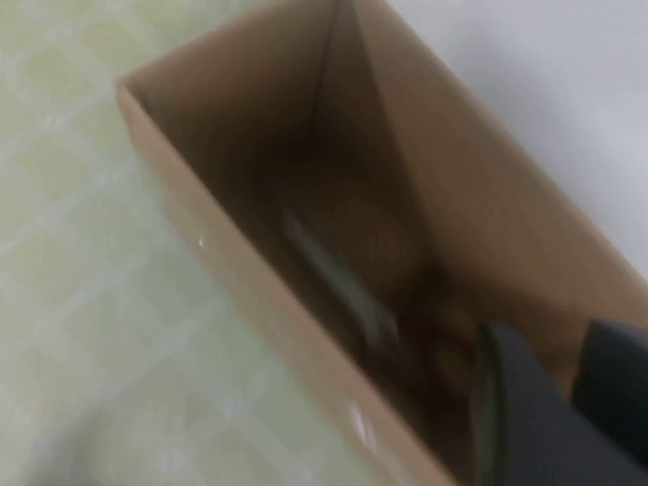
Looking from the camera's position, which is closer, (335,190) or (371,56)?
(371,56)

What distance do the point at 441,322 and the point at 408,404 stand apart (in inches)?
2.02

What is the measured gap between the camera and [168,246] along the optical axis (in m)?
0.342

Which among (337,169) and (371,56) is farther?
(337,169)

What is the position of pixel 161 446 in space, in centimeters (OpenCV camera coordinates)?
(-7.7, 9.9, 30.8)

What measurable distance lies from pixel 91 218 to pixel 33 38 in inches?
4.86

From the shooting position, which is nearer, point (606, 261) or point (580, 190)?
point (606, 261)

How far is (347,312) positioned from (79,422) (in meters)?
0.148

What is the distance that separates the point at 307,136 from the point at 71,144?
0.135 m

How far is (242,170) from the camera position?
0.341 meters

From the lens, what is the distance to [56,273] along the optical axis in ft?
1.066

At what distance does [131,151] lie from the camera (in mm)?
357

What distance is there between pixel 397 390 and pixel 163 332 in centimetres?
12.9

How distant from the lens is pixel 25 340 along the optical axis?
311 mm

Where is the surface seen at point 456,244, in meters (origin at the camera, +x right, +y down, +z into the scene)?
(0.074, -0.003, 0.321)

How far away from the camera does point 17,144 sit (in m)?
0.345

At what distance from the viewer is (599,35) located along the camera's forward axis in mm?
267

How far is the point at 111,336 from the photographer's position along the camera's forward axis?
32.0 centimetres

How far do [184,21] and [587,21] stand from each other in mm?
246

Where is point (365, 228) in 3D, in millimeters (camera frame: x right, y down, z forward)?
(29, -13, 360)

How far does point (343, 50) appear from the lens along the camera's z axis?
0.939 ft
